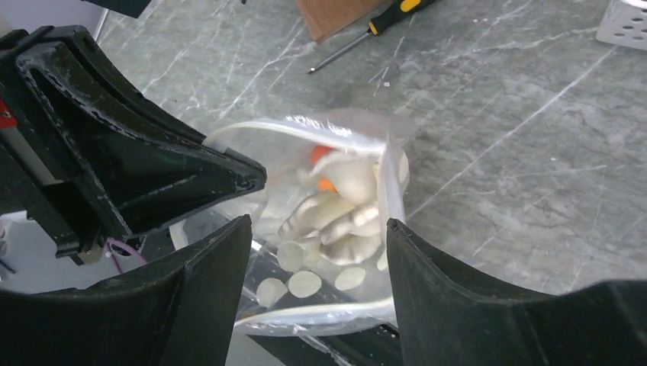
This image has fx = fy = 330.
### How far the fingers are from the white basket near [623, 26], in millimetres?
353 mm

